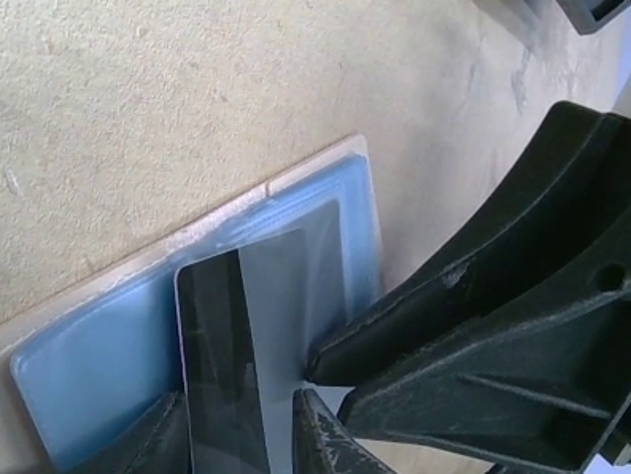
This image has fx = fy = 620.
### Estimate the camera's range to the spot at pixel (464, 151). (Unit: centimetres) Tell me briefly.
31.3 centimetres.

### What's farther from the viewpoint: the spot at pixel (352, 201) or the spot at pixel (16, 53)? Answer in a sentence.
The spot at pixel (352, 201) is the more distant one.

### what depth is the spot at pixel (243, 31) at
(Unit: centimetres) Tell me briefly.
Roughly 16.6 centimetres.

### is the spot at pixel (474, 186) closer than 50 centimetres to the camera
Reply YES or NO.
YES

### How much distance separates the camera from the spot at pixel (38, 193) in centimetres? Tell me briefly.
Depth: 11.7 centimetres.

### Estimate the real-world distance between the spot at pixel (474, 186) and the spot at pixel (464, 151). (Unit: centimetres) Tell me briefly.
Close to 2.7 centimetres.

